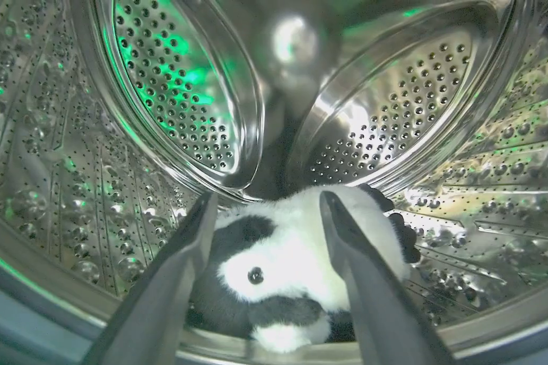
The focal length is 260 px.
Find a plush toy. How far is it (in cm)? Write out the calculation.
Position in the image: (297, 254)
Edge pixels: (286, 197), (315, 344)
Apparent size = √((315 - 286)² + (344 - 197)²) = 150 px
True size ≈ 11.8 cm
Distance = focal length · true size / apparent size = 260 · 11.8 / 150 = 20.5 cm
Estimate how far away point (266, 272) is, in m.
0.211
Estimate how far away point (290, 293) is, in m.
0.205
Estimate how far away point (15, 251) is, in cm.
12.9
